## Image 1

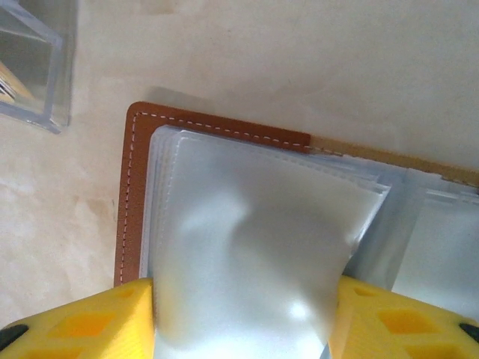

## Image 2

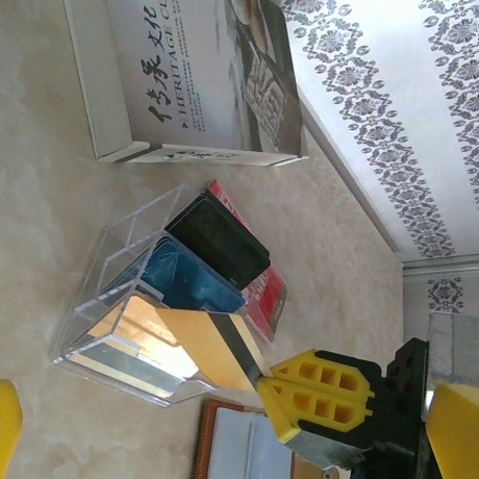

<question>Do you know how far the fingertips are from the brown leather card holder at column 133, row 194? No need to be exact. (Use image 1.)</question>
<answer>5 cm.</answer>
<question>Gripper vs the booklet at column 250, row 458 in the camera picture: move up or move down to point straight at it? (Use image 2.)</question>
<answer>Down.</answer>
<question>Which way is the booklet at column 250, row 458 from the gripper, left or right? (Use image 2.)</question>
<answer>Right.</answer>
